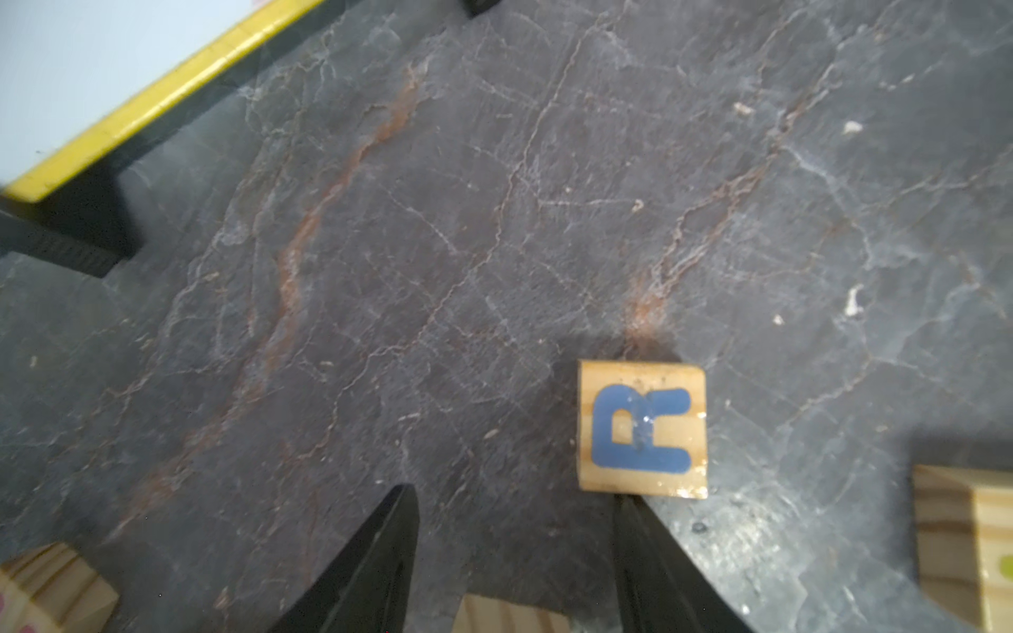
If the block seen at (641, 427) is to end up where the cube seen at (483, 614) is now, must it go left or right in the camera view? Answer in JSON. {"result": "left"}
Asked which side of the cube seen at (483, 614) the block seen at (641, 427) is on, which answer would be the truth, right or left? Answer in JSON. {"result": "right"}
